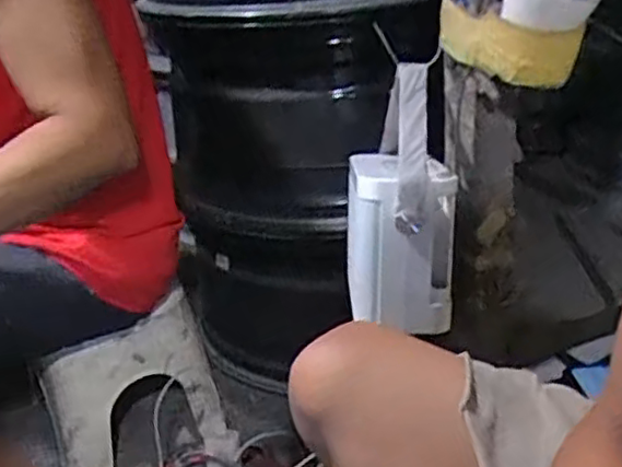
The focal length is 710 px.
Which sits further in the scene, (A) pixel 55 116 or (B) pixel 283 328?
(B) pixel 283 328

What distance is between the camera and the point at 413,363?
50.8 centimetres

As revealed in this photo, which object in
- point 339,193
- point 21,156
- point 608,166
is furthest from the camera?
point 608,166

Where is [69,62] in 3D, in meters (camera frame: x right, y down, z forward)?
(-0.212, -0.150, 0.625)

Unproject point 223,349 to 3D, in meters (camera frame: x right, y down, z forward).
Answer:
(-0.135, 0.179, 1.096)

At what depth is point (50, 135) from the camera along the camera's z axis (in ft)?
2.133

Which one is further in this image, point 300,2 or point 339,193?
point 339,193

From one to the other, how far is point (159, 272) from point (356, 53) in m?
0.362

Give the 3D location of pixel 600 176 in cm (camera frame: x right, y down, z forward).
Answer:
(58.0, -11.4, 143.9)

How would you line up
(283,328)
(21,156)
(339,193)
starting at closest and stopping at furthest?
(21,156) → (339,193) → (283,328)

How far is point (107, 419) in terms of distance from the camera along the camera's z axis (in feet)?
3.000

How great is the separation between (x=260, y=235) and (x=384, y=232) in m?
0.320

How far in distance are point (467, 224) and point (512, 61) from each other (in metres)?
0.187

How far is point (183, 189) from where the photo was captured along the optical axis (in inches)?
41.34

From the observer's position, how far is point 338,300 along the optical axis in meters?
1.149

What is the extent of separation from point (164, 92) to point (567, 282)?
885mm

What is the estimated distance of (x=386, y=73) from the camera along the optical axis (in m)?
0.925

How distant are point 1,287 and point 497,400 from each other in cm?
51.3

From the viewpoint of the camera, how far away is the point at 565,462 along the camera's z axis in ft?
1.120

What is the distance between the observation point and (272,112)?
894 millimetres

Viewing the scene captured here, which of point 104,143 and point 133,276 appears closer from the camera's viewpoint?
point 104,143

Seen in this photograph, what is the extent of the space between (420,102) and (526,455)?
1.233ft

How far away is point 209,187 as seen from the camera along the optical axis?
996 mm
